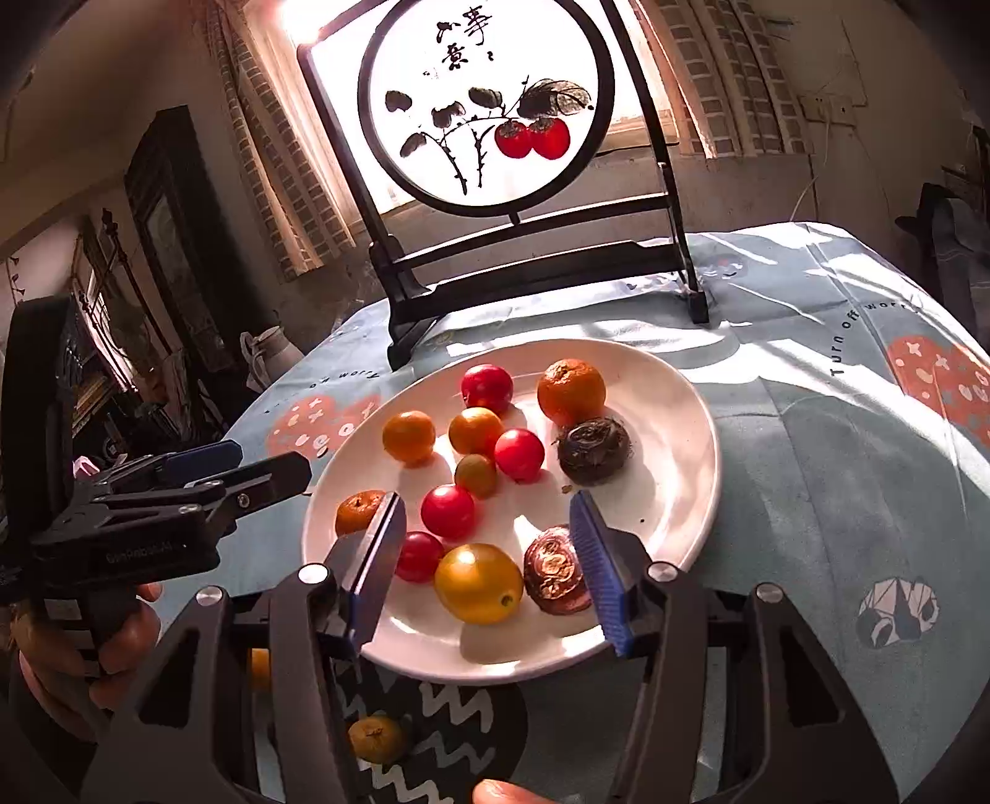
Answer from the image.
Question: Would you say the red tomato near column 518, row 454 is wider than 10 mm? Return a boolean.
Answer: true

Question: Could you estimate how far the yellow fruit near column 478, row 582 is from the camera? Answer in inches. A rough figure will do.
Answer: 6 in

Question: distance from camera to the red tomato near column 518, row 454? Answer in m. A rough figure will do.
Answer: 0.22 m

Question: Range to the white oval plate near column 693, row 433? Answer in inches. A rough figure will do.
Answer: 7 in

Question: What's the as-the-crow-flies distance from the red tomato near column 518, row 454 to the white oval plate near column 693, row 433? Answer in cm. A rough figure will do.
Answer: 10 cm

